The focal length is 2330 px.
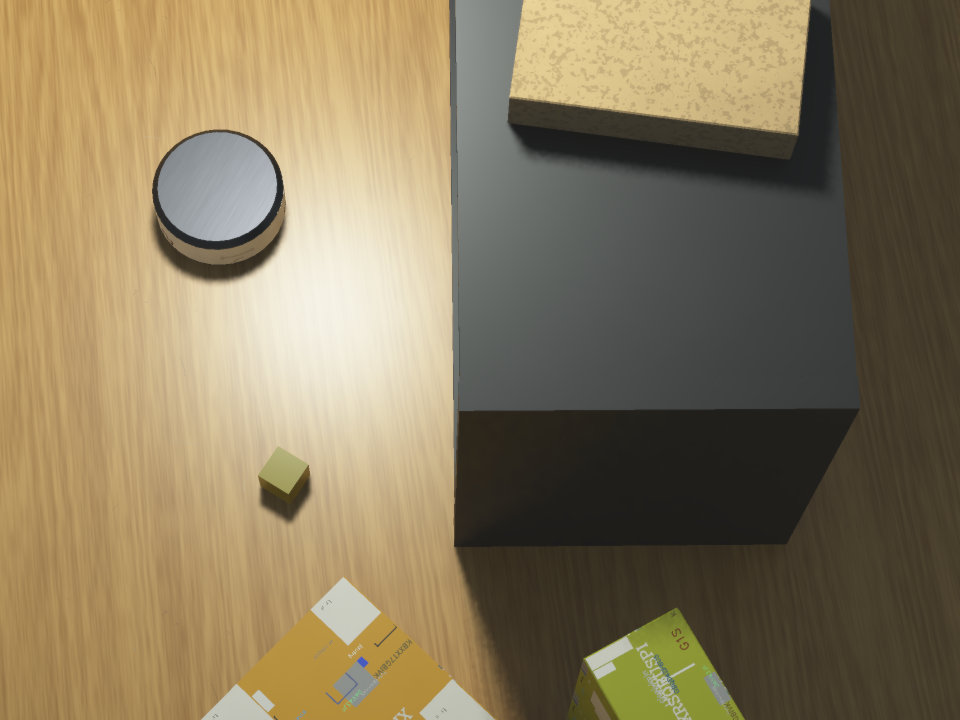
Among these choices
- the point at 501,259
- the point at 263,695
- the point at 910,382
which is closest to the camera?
the point at 501,259

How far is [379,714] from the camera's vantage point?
139.6 centimetres

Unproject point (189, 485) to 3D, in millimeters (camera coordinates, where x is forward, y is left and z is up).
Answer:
(1471, 184, -79)

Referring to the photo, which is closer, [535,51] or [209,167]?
[535,51]

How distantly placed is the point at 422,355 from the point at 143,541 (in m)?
0.214

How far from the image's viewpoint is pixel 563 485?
133.9 centimetres

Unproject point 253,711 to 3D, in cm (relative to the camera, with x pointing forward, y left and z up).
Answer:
(139.5, 13.6, -21.1)

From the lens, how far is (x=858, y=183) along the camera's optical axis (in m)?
1.552

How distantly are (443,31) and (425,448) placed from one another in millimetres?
298

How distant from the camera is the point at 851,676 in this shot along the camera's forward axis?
1438 millimetres

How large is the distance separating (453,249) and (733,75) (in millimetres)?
317

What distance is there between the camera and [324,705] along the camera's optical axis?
1397 mm

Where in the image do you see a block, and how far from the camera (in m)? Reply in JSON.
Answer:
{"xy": [284, 475], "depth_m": 1.451}

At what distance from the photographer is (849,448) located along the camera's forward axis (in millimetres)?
1489

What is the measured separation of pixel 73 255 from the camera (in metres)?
1.523

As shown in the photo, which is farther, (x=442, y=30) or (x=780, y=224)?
(x=442, y=30)

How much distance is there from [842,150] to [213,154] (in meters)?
0.419

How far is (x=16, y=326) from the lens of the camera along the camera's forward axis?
4.938ft
